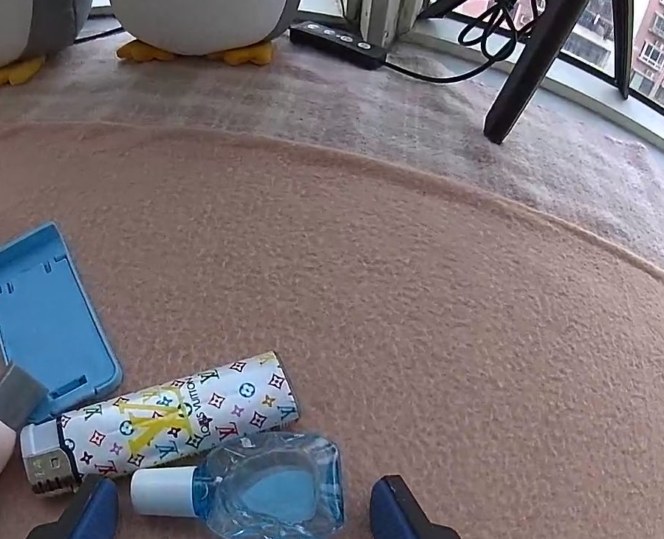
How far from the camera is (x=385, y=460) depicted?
124mm

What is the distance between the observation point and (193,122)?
21.9 centimetres

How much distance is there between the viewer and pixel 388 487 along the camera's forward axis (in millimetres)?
104

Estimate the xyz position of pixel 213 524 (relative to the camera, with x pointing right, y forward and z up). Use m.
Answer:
(-0.028, 0.097, -0.063)

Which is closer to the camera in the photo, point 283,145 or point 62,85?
point 283,145

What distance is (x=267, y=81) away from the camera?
0.834 feet

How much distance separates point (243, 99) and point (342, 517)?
21.3 centimetres

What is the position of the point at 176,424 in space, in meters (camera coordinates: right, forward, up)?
(-0.041, 0.111, -0.041)

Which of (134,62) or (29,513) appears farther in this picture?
(134,62)

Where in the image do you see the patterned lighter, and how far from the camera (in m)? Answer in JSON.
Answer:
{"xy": [165, 427], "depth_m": 0.110}

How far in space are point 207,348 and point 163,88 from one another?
0.585ft

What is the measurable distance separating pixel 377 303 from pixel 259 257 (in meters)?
0.04

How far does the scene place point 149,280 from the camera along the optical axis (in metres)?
0.15

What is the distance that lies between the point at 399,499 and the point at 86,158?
0.20 meters

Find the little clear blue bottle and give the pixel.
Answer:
(278, 500)

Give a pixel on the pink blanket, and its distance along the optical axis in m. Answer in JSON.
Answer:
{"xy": [461, 367], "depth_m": 0.148}

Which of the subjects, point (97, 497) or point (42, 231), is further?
point (42, 231)

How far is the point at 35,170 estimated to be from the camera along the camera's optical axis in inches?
7.25

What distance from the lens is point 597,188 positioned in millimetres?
244

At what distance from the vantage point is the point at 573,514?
0.12 meters
